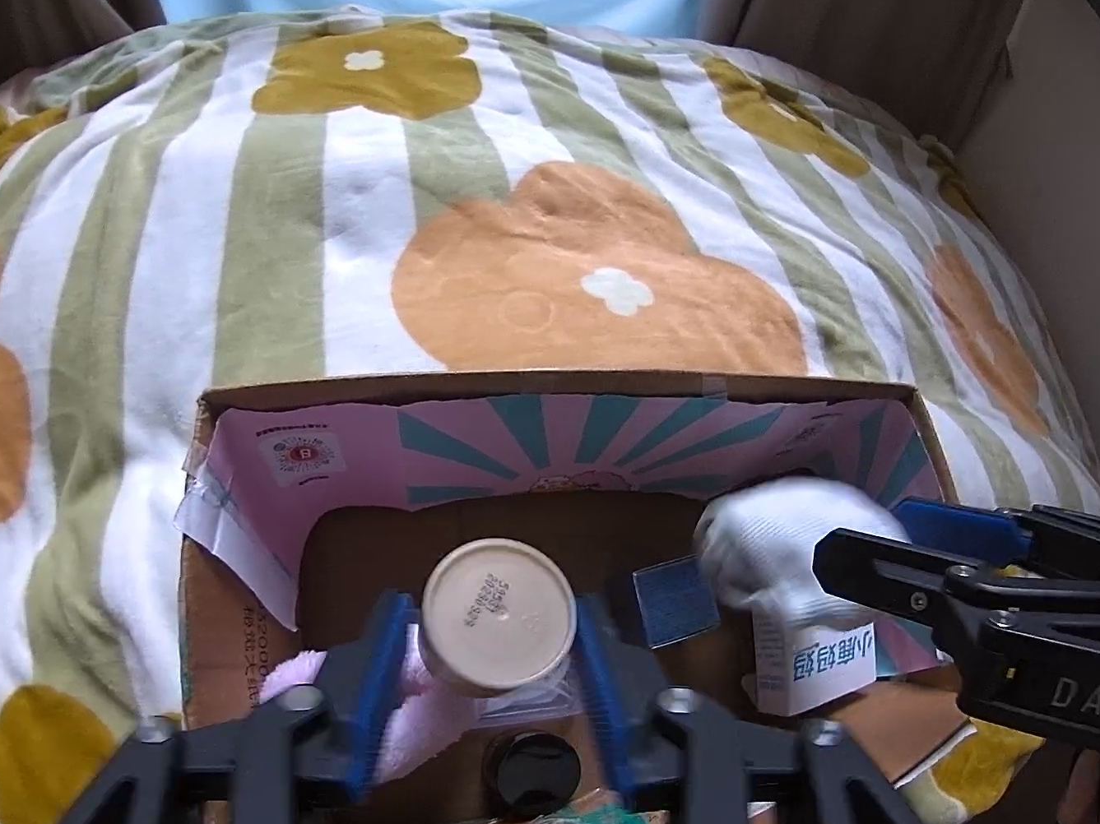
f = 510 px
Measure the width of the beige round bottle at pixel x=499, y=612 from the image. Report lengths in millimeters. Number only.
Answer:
32
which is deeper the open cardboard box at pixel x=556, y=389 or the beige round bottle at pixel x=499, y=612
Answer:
open cardboard box
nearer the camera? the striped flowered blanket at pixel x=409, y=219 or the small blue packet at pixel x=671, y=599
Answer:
small blue packet
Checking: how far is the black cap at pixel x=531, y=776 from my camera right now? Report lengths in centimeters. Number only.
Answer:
17.9
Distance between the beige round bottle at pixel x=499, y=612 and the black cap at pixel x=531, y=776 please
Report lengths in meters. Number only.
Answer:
0.121
